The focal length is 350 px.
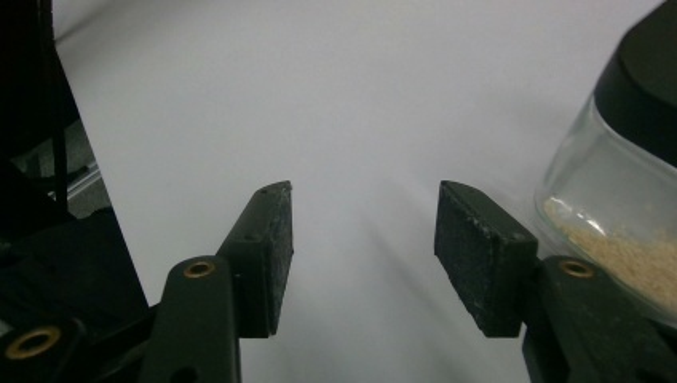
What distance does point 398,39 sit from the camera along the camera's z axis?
21.6cm

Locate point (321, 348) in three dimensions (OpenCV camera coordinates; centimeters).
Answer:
(-0.6, 6.6, 14.5)

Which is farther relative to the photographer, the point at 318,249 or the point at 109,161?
the point at 109,161

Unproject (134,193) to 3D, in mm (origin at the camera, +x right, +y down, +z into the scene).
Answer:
(-124, 1, 212)

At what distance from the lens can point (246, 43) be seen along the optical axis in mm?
251

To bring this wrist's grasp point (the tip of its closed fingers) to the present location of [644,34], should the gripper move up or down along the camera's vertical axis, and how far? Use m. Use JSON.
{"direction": "up", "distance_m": 0.046}

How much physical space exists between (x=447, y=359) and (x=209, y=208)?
14.0cm

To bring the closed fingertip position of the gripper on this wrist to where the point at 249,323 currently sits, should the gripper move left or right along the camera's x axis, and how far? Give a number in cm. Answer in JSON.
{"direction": "left", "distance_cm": 2.8}

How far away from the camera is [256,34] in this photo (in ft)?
0.831

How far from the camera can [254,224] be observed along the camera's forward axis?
0.079 m

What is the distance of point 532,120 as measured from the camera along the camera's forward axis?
16.7 centimetres

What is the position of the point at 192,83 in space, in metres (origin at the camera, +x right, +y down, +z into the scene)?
(-0.103, -0.078, 0.246)

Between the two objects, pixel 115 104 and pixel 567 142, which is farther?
pixel 115 104

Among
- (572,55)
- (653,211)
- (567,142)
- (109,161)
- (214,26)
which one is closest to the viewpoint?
(653,211)

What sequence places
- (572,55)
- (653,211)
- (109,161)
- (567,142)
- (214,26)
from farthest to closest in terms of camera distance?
(214,26) → (109,161) → (572,55) → (567,142) → (653,211)

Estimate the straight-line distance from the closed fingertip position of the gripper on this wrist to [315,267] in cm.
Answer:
6.0

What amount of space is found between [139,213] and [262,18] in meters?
0.166

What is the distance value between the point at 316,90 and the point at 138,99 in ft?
0.462

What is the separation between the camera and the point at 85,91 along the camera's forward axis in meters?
0.278

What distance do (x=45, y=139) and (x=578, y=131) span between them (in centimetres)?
161.8

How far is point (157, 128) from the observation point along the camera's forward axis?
234 mm

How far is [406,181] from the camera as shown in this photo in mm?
170

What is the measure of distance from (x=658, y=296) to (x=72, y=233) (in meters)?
0.322

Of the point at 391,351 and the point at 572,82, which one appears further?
the point at 572,82

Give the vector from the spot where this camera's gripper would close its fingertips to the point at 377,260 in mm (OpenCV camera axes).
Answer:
(9, 23, 43)

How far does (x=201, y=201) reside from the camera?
19.6cm
